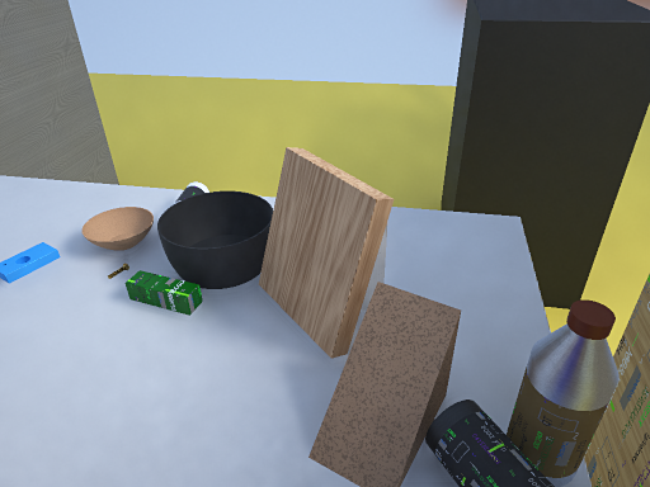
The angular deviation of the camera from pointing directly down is 57 degrees.
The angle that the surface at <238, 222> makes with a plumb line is 14 degrees.
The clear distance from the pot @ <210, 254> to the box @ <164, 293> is 0.014 metres.
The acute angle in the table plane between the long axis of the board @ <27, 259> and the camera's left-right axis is 56 degrees.
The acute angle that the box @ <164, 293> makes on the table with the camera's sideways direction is 21 degrees.
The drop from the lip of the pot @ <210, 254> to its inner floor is 0.072 metres.
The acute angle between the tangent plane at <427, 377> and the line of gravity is 48 degrees.
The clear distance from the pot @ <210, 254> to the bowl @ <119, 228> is 0.047 metres.
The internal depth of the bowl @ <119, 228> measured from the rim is 0.034 metres.
